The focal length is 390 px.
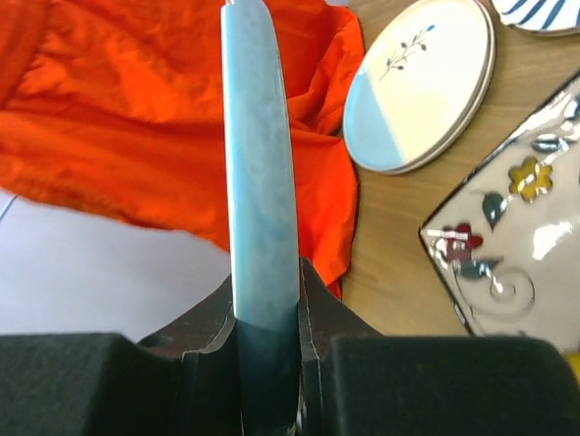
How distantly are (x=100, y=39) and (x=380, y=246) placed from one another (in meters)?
0.38

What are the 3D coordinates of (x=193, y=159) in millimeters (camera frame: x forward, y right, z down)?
(454, -114, -68)

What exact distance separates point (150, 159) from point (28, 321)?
0.37 metres

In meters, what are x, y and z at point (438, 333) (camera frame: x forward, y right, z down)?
(0.358, 0.139, 0.107)

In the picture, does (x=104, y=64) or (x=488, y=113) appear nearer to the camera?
(x=488, y=113)

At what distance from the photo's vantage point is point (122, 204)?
401 millimetres

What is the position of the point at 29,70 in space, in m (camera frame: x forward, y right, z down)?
(0.375, -0.255, -0.145)

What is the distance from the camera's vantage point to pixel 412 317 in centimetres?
38.9

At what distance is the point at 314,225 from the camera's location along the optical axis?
1.725 ft

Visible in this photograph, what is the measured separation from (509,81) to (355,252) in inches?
9.76

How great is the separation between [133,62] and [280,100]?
1.277ft

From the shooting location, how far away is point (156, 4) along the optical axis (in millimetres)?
437

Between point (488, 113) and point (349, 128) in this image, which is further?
point (349, 128)

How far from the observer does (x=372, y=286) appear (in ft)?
1.47

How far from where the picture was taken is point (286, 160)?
0.09 metres

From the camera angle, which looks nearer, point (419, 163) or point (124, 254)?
point (419, 163)

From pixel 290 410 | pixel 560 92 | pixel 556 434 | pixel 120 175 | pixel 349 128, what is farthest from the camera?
pixel 349 128

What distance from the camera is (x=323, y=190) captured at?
0.53 metres

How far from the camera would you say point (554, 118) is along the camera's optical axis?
297mm

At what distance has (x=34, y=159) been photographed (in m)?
0.36

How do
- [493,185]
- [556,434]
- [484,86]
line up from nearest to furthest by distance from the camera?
1. [556,434]
2. [493,185]
3. [484,86]

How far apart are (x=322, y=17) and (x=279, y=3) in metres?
0.10
